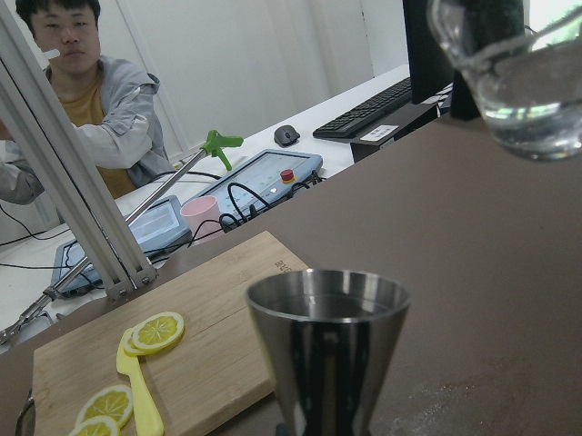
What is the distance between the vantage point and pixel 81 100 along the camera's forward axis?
1.22 meters

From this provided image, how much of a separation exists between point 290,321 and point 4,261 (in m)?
1.22

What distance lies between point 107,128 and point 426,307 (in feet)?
3.36

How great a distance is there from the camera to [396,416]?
1.113 feet

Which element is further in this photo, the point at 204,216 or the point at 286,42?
the point at 286,42

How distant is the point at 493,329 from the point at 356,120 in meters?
0.86

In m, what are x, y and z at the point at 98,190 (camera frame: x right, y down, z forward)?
(-0.239, -0.038, 0.524)

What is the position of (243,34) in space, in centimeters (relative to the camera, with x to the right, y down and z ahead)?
(-28.5, -110.2, 249.5)

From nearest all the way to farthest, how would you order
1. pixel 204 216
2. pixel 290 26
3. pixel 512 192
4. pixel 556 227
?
pixel 556 227, pixel 512 192, pixel 204 216, pixel 290 26

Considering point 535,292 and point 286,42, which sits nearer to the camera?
point 535,292

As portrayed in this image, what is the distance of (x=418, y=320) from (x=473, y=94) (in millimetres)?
328

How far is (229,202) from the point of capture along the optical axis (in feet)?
3.07

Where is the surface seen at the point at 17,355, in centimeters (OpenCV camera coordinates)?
(-35.3, 17.4, 54.2)

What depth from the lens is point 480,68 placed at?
12.0 centimetres

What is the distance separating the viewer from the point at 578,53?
4.29 inches

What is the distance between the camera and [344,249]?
21.56 inches

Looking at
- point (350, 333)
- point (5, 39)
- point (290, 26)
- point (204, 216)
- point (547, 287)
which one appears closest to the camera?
point (350, 333)

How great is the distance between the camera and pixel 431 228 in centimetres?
53.5

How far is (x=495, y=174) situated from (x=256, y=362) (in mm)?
426

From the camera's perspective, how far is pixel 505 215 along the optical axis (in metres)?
0.52

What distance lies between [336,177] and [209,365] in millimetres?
412

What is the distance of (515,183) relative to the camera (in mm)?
568

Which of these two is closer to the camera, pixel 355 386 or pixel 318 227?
pixel 355 386
